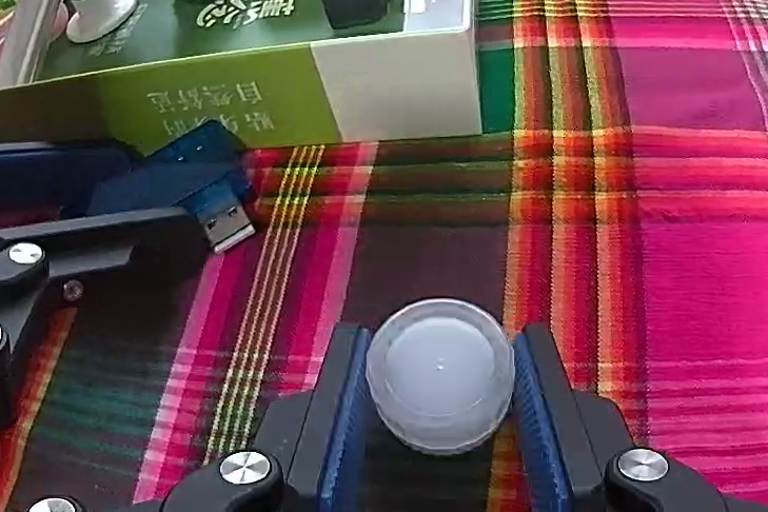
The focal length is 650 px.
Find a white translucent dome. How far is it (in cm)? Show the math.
Location: (440, 386)
Opposite edges: (440, 298), (440, 455)
Size in pixels = 455 - 298 = 157 px
Real size: about 2.9 cm
Distance = focal length * real size / size in pixels = 650 * 2.9 / 157 = 12.0 cm
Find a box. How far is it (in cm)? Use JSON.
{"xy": [398, 96], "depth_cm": 15.9}
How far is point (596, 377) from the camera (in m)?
0.124
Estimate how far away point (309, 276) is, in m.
0.149
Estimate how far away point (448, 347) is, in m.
0.114
